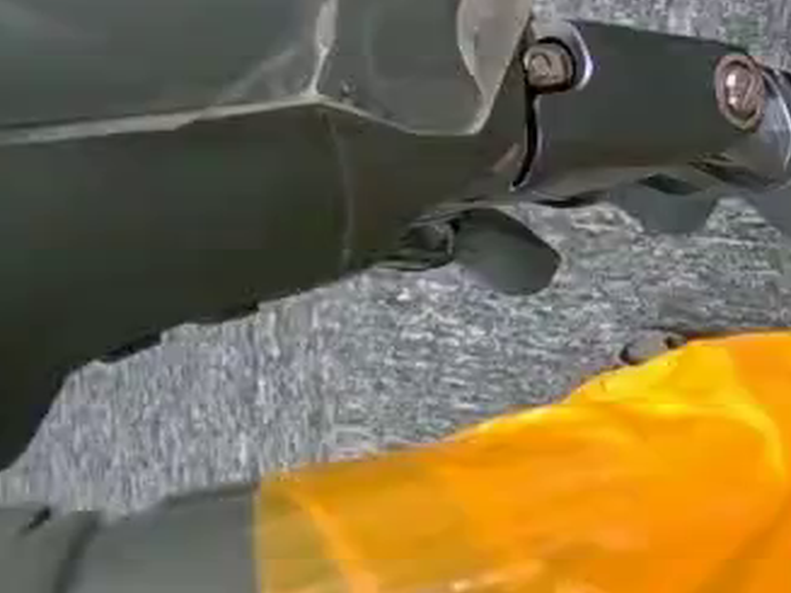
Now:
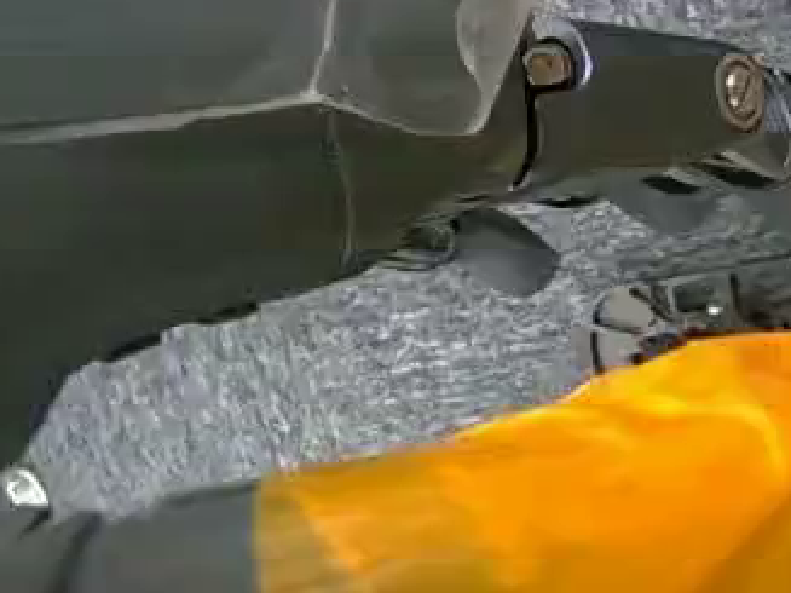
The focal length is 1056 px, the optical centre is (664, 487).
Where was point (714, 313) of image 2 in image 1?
hidden
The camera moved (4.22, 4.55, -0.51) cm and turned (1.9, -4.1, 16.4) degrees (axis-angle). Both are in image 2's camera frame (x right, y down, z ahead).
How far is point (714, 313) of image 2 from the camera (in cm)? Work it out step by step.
Match in image 1: hidden, so can't triangulate
Estimated depth ≈ 57.7 cm
